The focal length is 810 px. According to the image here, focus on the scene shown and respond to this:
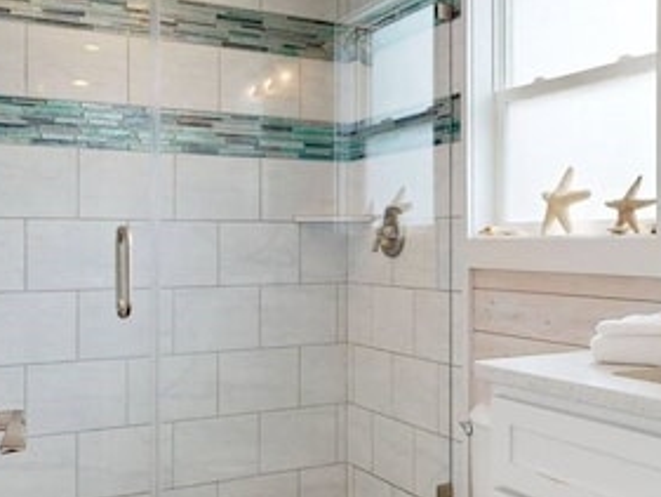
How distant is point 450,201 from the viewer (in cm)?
253

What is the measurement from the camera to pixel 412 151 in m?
2.76

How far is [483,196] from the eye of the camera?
2.44 metres

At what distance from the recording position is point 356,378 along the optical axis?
3.10m

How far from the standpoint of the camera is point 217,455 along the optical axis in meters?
3.01

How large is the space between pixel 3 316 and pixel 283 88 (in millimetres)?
1285

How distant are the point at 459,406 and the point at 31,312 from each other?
1453 mm

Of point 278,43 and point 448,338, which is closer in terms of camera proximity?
point 448,338

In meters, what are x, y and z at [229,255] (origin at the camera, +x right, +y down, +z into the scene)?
(-0.37, 0.03, 3.02)

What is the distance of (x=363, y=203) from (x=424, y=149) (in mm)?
433

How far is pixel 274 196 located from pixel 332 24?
711mm

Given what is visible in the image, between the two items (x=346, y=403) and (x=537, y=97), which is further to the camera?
(x=346, y=403)

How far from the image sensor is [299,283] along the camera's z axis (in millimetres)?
3129

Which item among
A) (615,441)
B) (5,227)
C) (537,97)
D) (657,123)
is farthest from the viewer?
(5,227)

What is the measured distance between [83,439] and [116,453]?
0.12 m

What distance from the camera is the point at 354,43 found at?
3.10 meters

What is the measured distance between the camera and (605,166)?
210 centimetres

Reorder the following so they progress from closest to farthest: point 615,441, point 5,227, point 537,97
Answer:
point 615,441 < point 537,97 < point 5,227

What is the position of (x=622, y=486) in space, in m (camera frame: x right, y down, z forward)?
(0.48, 0.39, 1.30)

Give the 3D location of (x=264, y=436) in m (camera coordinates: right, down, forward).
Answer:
(-0.24, 0.71, 3.08)

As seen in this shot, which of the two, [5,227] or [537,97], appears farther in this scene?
[5,227]

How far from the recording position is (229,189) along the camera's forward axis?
3.03 metres

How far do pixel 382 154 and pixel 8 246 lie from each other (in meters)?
1.31
